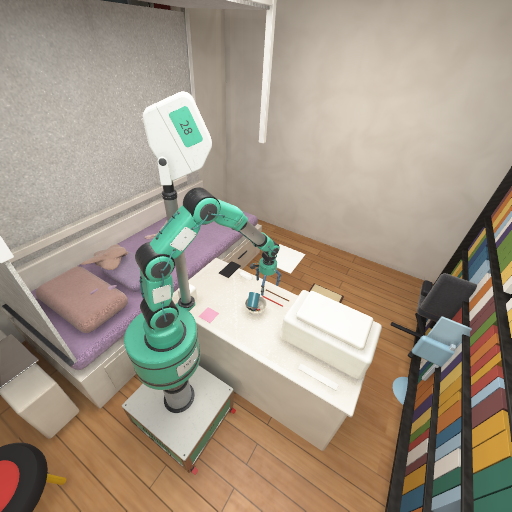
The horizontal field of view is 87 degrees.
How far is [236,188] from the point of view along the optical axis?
4114 millimetres

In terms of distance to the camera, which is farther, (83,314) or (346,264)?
(346,264)

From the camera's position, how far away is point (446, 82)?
229.8 cm

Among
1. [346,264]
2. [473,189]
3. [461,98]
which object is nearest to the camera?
[461,98]

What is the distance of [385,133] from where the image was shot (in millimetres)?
2724

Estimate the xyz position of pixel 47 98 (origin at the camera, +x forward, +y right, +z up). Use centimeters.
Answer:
(178.9, -138.1, 104.3)

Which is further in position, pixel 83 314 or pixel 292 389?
pixel 83 314

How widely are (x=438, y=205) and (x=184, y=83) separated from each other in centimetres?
286.2

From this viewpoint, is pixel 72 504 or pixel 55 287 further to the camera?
pixel 55 287

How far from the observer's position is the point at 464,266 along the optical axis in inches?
89.39

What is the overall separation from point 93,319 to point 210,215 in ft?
4.439

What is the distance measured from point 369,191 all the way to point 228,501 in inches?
119.89

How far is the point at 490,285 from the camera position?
168.7cm

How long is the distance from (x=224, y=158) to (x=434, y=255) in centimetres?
296.6

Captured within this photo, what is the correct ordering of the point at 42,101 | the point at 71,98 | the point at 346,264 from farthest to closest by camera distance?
the point at 346,264
the point at 71,98
the point at 42,101

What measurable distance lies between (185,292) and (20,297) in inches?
35.45

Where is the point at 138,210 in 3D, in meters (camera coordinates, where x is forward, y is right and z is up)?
(2.728, -1.187, 0.460)

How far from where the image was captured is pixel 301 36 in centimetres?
267.3

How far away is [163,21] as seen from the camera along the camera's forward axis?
2.261 meters

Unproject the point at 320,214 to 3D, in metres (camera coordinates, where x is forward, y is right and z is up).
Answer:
(3.587, 0.857, 0.551)

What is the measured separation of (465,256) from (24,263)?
3.612 m

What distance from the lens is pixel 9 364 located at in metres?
1.749

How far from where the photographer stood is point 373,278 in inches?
129.20
